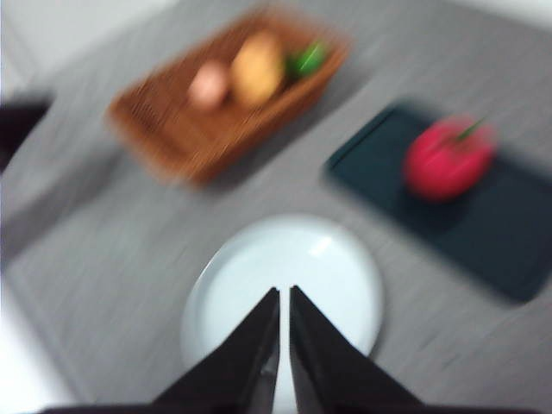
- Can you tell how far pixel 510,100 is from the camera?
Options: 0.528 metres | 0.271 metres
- 0.528 metres
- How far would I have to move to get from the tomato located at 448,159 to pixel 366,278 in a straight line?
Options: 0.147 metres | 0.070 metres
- 0.147 metres
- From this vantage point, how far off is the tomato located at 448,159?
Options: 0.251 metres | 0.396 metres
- 0.396 metres
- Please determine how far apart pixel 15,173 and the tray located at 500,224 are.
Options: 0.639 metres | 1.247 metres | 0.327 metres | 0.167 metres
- 0.639 metres
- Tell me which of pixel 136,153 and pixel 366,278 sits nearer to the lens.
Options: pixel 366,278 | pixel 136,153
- pixel 366,278
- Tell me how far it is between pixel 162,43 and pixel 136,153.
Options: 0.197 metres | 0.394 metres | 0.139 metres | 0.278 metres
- 0.278 metres
